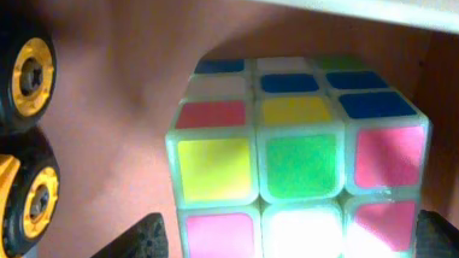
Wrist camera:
**Question:** What width must the gripper clear to close on the cube at [387, 124]?
**Answer:** 1.9 cm

**Question:** How far is the cube at [387, 124] from me, looking through this camera?
**Answer:** 8.7 cm

